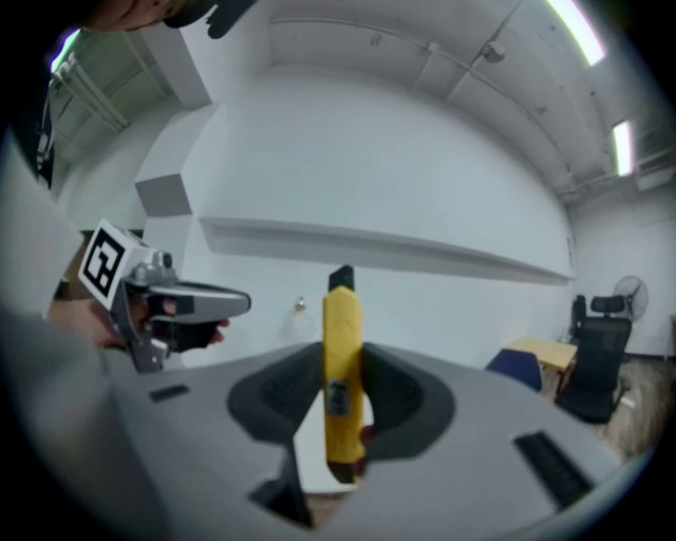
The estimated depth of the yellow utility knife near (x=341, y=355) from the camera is 0.106 metres.
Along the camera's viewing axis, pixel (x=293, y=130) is 0.709 metres out.
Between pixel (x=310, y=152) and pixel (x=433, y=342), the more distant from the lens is pixel (x=433, y=342).
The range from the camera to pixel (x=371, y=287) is 0.858 metres.
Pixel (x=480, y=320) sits 0.962 metres from the camera.
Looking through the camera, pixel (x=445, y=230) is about 0.775 metres away.
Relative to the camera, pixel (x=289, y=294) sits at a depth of 0.795 metres.
